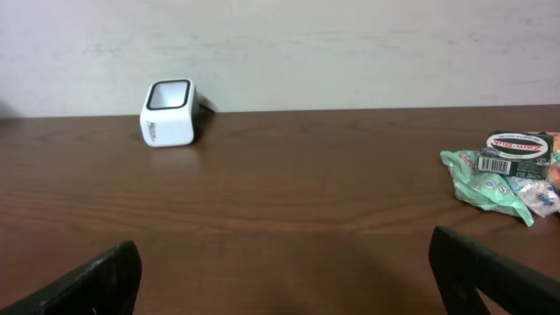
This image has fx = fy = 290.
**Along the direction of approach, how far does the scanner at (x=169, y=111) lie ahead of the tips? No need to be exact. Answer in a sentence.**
The forward offset of the scanner at (x=169, y=111) from the gripper's fingertips along the gripper's axis is 38 cm.

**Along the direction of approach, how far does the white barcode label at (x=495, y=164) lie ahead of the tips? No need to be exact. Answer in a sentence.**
The forward offset of the white barcode label at (x=495, y=164) from the gripper's fingertips along the gripper's axis is 23 cm.

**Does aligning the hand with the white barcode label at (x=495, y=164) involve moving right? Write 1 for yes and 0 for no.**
1

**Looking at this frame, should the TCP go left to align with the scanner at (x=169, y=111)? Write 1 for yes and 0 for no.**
1

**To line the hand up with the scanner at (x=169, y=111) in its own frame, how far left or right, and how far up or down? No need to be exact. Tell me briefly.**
Shift 18 cm to the left and 5 cm down.

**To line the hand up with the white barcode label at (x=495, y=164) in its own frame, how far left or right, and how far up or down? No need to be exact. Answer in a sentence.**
The gripper should go 26 cm to the right and 8 cm down.

